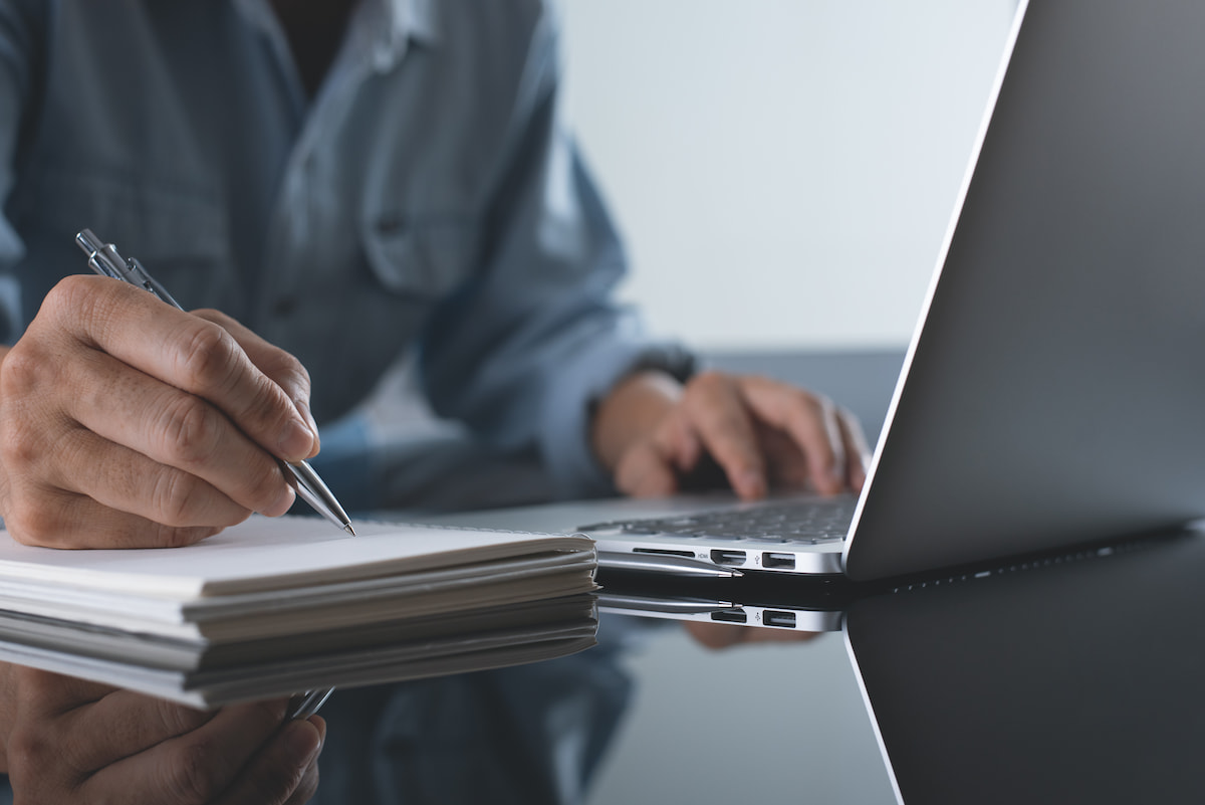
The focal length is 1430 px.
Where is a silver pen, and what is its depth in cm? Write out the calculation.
Position in the image: (144, 279)
Opposite edges: (85, 229), (353, 536)
Apparent size = √((353 - 85)² + (536 - 229)²) = 408 px
Actual size ≈ 13.0 cm
Depth = focal length × actual size / apparent size = 1430 × 13.0 / 408 = 45.6 cm
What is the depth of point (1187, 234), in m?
0.47
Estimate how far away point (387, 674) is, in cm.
36.7
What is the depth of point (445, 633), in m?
0.39
